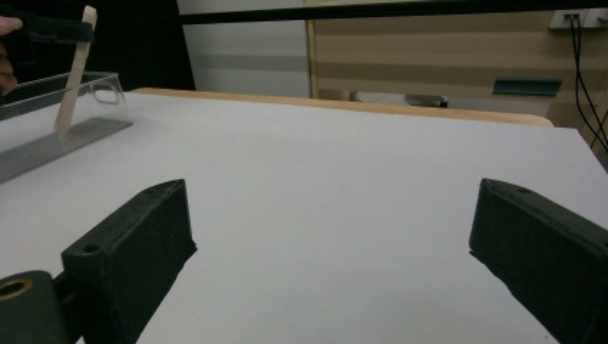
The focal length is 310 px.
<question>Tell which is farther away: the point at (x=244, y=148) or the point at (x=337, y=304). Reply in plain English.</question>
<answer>The point at (x=244, y=148) is the more distant one.</answer>
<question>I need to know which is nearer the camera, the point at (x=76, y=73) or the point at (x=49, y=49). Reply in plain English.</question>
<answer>Going with the point at (x=76, y=73).</answer>
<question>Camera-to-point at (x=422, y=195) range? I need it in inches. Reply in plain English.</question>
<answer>The camera is 10.3 inches from the point at (x=422, y=195).</answer>
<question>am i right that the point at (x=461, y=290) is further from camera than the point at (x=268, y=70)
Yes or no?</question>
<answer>No</answer>
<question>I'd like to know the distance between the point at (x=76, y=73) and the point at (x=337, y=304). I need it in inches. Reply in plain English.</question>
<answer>Around 17.1 inches.</answer>
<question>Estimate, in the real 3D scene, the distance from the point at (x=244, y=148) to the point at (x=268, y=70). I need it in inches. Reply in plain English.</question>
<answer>The distance is about 53.8 inches.</answer>
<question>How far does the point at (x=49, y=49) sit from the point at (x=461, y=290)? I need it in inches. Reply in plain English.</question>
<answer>Roughly 53.2 inches in a straight line.</answer>
